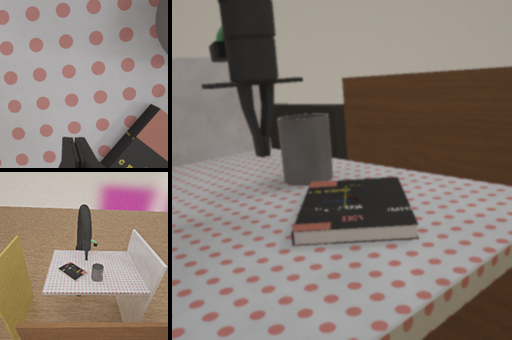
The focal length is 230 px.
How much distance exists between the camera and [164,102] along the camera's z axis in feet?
0.72

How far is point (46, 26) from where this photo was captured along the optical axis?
19.4 centimetres

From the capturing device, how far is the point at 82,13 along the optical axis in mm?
197

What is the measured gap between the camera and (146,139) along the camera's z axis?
20.3 centimetres

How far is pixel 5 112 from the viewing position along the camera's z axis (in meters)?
0.20

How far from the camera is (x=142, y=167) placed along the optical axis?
0.674ft

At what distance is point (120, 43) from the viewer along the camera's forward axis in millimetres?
206

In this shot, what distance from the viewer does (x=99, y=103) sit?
210mm

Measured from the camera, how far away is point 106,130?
0.703 ft
